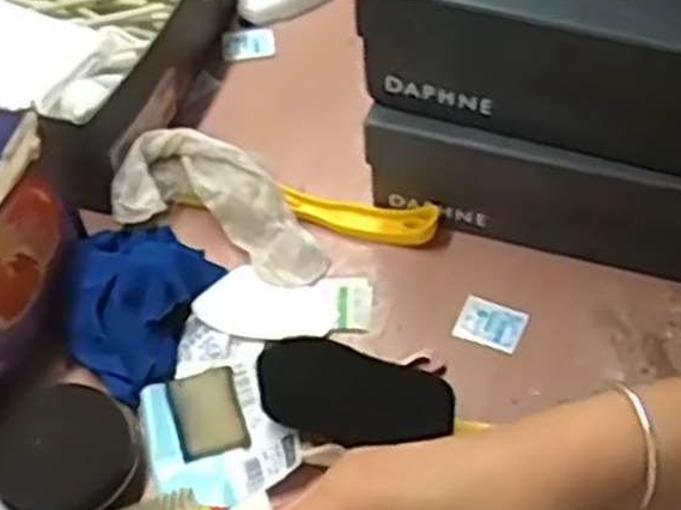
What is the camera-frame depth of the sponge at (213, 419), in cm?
63.2
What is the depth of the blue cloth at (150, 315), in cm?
65.3
